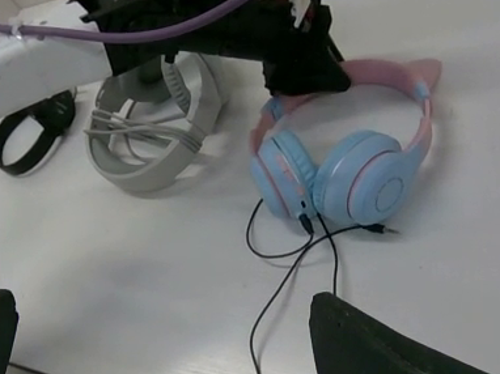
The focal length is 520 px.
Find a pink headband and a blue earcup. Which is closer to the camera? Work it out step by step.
Pink headband: at (414, 79), depth ≈ 51.2 cm
Blue earcup: at (344, 168), depth ≈ 44.3 cm
Depths: 44.3 < 51.2
Closer to the camera: blue earcup
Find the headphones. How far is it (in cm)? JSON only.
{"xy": [190, 81], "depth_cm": 58.7}
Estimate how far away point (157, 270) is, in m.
0.58
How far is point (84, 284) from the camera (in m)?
0.62
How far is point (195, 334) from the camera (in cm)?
51.8
